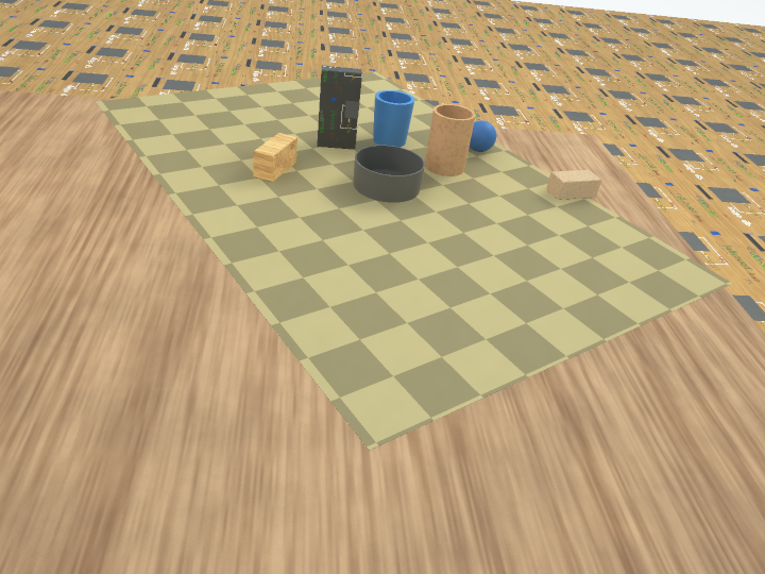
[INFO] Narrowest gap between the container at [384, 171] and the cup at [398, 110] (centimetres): 6.6 cm
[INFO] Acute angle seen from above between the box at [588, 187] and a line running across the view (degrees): 19°
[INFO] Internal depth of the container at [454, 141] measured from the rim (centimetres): 6.7 cm
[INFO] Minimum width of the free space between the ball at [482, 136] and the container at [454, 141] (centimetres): 3.5 cm
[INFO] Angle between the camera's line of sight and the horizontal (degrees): 36°
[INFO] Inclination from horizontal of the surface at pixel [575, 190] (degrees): 90°
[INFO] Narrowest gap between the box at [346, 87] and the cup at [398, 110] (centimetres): 2.5 cm
